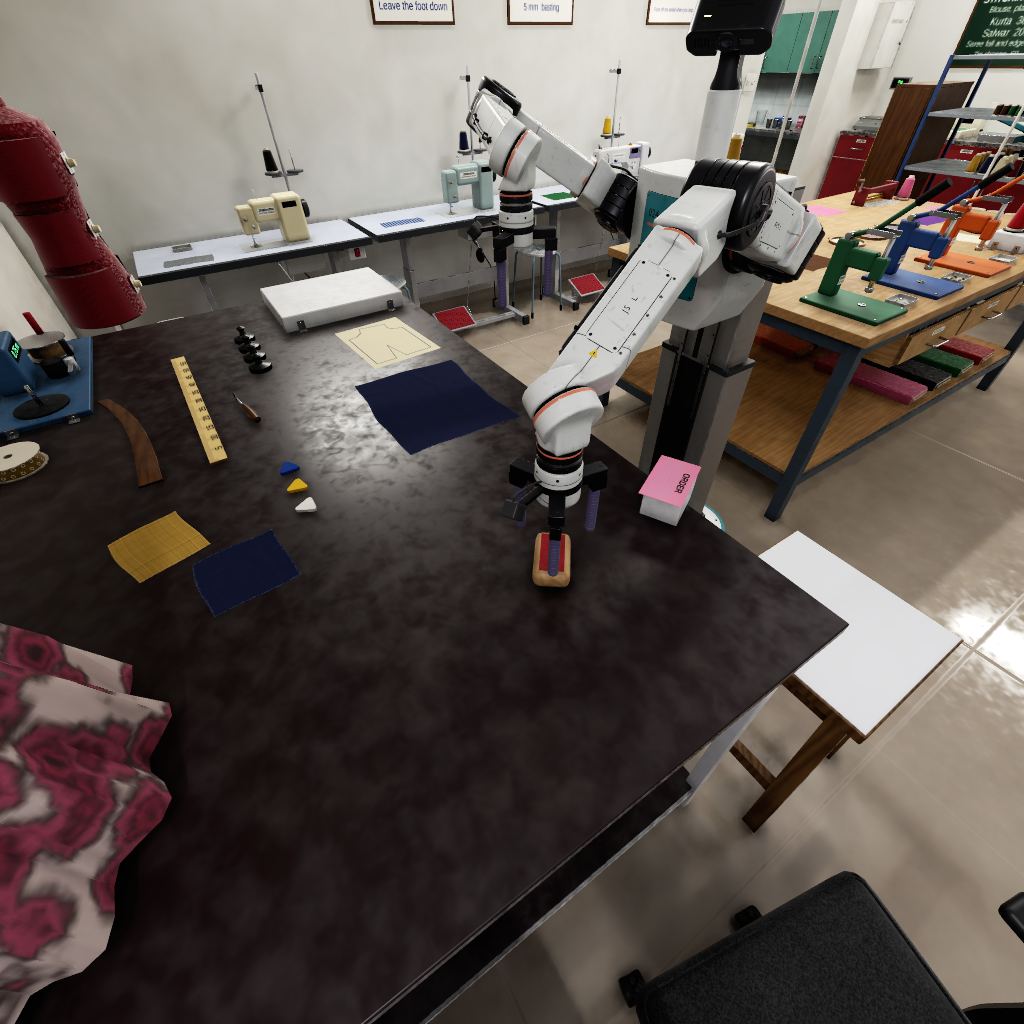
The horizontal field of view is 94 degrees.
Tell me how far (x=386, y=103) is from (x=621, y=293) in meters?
3.38

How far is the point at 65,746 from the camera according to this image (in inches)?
18.47

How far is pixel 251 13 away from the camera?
8.036 feet

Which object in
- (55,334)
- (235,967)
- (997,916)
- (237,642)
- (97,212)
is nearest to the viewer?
(235,967)

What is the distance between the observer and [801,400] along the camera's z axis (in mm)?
2389

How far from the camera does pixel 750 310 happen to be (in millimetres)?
1240

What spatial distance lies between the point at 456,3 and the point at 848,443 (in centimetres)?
336.9

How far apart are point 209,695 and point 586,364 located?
666 millimetres

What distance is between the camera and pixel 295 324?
4.955ft

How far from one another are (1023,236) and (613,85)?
2.96 metres

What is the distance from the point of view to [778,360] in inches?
106.22

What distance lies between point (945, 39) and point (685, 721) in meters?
7.60

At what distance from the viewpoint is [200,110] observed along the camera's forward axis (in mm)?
2548

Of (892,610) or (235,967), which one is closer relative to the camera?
(235,967)

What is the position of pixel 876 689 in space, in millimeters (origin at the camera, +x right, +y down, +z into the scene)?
(707, 344, 931)

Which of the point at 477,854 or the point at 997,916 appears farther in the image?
the point at 997,916

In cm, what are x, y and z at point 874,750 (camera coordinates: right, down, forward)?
(108.3, 71.2, 143.2)

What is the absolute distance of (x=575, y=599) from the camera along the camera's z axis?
2.486ft

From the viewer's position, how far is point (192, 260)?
100.72 inches

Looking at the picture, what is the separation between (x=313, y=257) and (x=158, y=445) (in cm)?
237.2

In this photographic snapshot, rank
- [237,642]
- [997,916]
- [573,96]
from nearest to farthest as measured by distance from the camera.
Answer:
[237,642] < [997,916] < [573,96]

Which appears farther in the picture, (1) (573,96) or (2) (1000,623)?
(1) (573,96)

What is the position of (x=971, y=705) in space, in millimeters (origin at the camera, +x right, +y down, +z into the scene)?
(1460, 615, 1524)
